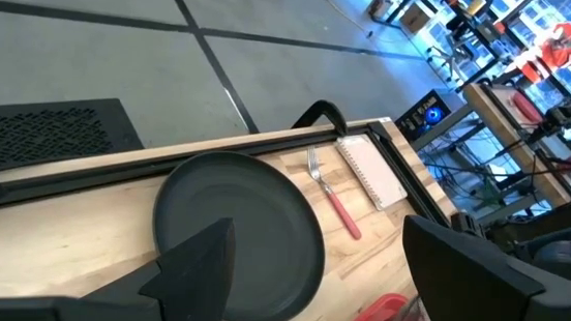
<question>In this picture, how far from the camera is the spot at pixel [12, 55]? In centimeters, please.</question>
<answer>About 143 cm</answer>
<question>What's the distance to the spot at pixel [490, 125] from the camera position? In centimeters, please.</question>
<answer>About 182 cm</answer>
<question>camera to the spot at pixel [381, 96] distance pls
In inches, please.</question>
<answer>About 134 in</answer>
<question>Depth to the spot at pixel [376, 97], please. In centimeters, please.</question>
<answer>About 331 cm</answer>
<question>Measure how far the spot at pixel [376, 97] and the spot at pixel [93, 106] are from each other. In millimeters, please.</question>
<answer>About 2891 mm</answer>
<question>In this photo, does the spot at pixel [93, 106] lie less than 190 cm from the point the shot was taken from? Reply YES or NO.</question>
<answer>YES</answer>
